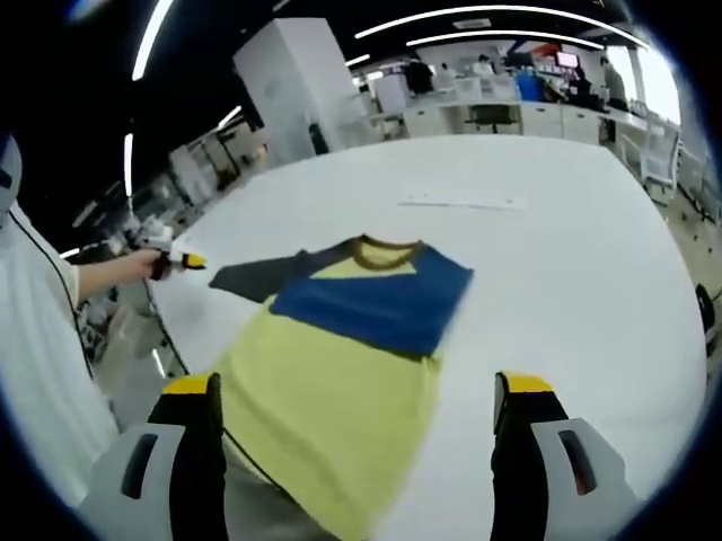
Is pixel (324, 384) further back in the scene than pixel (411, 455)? Yes
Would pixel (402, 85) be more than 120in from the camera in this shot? No
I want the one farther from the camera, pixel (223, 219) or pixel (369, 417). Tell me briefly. Pixel (223, 219).
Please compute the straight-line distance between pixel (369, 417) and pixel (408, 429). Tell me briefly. 1.9in or so.
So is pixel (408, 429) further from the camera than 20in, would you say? No
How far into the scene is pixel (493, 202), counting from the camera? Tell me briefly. Pixel (493, 202) sits about 17.1in away.
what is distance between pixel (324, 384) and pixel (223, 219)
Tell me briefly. Estimated: 45.1in.
